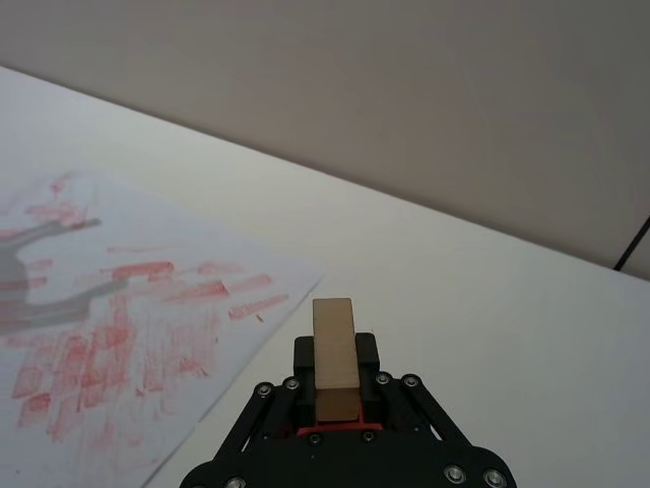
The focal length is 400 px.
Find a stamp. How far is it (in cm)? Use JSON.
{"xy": [335, 352], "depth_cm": 15.7}
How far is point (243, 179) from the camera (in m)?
0.402
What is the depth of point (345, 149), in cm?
39.6
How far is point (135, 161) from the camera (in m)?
0.414
